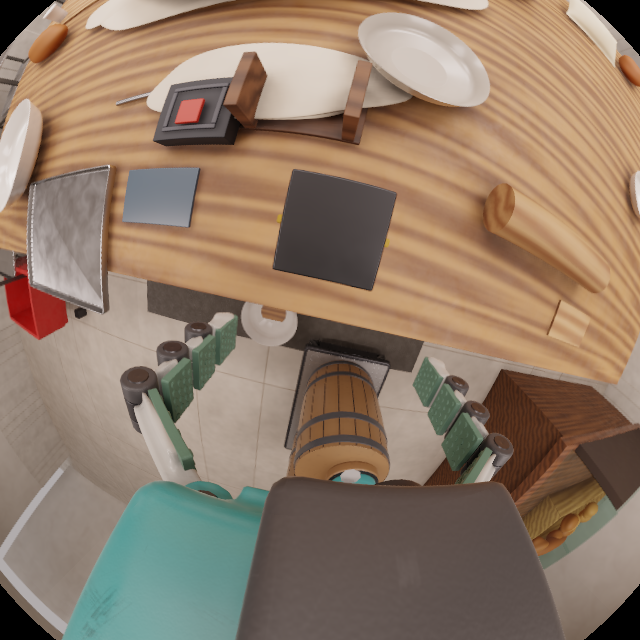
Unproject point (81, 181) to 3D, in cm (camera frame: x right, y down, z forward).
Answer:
(-57.5, -33.4, 33.6)

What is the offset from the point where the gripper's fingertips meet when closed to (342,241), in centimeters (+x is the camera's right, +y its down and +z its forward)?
(1.0, -7.8, 2.9)

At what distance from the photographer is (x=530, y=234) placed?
0.280 m

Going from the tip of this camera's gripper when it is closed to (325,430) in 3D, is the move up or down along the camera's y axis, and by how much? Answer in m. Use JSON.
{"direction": "down", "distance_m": 0.370}

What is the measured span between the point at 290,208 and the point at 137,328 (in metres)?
1.859

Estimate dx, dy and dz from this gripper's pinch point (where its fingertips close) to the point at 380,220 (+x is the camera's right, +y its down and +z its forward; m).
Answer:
(0.038, -0.093, 0.022)

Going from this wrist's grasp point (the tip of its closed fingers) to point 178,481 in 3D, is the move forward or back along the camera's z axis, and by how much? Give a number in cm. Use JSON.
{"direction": "back", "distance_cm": 9.9}

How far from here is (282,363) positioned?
1.504m

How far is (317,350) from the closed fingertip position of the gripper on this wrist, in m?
1.138

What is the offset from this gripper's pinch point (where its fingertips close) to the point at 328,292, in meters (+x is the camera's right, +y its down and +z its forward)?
(0.008, -0.066, 0.268)

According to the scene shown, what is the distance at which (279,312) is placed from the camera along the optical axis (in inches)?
54.24

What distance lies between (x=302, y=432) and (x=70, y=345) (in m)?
2.562

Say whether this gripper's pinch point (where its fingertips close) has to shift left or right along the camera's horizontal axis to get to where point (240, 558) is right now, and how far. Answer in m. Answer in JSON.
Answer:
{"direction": "left", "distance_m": 0.018}

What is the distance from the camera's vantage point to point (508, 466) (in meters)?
1.073

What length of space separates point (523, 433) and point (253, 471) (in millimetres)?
2159

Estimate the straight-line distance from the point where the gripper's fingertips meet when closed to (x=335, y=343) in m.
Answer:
1.294

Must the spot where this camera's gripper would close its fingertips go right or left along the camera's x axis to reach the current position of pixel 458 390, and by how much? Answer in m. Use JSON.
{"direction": "right", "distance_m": 0.067}

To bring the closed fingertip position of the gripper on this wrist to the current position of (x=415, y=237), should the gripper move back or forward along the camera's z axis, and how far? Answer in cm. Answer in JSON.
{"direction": "forward", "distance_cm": 22.8}

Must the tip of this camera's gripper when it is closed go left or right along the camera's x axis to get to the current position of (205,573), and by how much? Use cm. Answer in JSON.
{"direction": "left", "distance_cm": 2.2}

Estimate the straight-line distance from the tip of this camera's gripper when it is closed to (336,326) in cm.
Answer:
125.3
